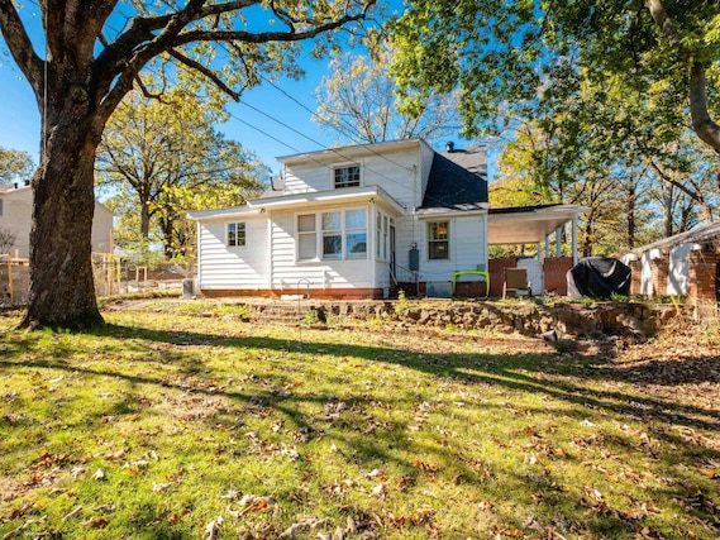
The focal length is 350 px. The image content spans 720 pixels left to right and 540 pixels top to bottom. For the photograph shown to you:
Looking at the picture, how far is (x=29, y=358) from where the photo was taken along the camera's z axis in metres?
4.71

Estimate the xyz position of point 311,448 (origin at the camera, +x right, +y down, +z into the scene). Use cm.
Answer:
(-41, 151, 299)

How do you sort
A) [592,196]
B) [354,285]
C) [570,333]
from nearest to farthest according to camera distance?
[570,333], [354,285], [592,196]

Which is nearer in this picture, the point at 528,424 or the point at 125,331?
the point at 528,424

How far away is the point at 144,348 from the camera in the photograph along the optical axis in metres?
5.50

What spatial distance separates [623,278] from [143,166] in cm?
2955

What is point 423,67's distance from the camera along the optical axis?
26.2ft

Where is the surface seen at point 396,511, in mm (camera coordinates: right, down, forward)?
(238, 1570, 2308)

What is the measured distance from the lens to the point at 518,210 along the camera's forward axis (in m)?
12.4

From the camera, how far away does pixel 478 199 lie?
1266cm

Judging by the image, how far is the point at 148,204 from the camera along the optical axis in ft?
87.0

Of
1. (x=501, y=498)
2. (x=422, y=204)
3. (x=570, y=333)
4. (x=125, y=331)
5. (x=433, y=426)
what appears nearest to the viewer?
(x=501, y=498)

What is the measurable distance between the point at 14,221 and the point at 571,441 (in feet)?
111

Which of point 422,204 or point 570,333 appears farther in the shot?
point 422,204

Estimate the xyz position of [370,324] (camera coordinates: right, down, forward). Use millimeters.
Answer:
(261, 1412, 9215)

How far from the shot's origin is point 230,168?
28.0 metres

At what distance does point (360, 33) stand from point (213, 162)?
2178 centimetres

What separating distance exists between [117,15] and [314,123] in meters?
15.0

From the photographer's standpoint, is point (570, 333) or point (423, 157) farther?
point (423, 157)

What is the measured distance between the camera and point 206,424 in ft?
10.7

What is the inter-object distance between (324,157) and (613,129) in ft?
30.3

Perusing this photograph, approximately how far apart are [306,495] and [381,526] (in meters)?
0.55

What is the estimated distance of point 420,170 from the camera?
13.2m
